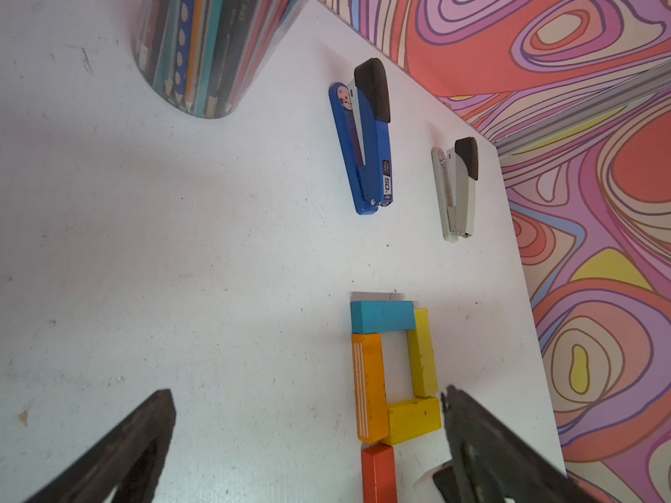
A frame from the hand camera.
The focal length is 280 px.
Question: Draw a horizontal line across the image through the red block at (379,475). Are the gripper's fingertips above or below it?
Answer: above

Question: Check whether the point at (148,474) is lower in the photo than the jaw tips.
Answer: yes

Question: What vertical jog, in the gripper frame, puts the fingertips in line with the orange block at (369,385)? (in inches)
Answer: down by 5.3

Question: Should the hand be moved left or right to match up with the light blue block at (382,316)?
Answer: right

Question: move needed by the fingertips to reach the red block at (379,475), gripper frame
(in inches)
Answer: right by 2.6, down by 7.6, forward by 3.0

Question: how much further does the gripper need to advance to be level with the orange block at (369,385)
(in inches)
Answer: 4.5

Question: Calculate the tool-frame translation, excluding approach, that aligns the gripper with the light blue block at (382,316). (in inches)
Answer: right by 3.0, down by 3.8

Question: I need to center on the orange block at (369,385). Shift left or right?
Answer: right

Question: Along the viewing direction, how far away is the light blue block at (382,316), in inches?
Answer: 11.1

